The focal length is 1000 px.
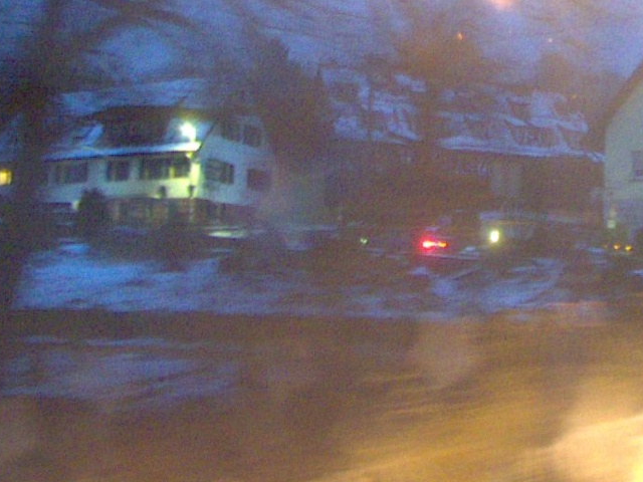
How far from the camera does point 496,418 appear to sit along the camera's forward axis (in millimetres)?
7529

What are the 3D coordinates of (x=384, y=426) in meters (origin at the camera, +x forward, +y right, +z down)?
(9.29, 0.59, 1.67)

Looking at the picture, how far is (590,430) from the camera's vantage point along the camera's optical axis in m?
7.83

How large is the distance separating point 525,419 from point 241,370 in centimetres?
225

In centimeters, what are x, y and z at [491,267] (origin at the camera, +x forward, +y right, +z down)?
(2202, 377, 57)

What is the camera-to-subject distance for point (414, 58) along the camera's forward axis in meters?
11.9

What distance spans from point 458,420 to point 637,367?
7.89 feet

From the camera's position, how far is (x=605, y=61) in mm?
14336

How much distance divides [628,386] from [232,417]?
3.47 m

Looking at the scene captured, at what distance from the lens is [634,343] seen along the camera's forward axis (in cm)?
945

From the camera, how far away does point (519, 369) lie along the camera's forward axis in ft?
23.6

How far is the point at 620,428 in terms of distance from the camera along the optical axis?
7.77 meters

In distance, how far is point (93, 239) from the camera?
1121 inches

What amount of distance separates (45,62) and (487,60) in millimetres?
5727

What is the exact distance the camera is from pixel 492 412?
7.49 meters

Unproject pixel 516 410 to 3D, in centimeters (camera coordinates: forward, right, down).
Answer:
(738, 145, 121)
